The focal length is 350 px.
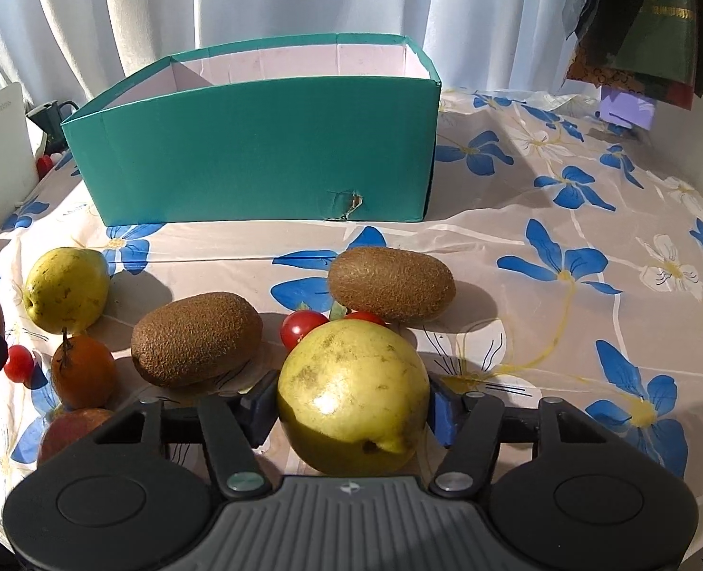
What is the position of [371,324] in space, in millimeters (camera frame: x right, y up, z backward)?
(7, -14, -121)

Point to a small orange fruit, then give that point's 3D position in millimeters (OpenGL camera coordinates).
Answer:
[82, 371], at (-138, -43, -139)

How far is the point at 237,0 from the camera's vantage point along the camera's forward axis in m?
0.357

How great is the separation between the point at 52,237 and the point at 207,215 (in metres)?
0.195

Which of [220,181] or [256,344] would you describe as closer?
[256,344]

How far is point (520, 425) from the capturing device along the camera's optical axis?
0.083 metres

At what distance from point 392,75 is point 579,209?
0.246 m

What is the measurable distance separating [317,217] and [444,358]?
139 mm

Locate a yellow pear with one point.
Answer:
[353,392]

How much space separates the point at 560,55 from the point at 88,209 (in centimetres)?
70.7

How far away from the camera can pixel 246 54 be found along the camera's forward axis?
1.090ft

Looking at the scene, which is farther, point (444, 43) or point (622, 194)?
point (444, 43)

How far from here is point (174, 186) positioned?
238mm

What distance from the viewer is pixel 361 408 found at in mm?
100

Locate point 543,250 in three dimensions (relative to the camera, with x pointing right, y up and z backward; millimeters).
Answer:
(145, 27, -240)

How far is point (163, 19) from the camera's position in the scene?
353 mm

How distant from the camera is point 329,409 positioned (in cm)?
10.2

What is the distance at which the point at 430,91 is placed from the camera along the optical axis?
18.3 centimetres

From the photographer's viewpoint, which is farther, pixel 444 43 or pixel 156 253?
pixel 444 43
